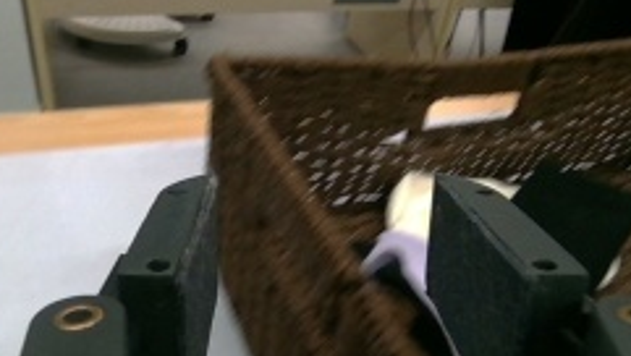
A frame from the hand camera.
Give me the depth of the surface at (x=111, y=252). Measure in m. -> 0.346
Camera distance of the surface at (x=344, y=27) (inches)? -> 95.0
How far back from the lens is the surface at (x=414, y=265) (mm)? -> 290
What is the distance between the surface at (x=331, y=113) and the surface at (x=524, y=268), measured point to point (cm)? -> 28.6
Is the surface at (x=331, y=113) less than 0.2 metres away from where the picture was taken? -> nope
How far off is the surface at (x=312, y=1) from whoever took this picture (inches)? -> 63.5
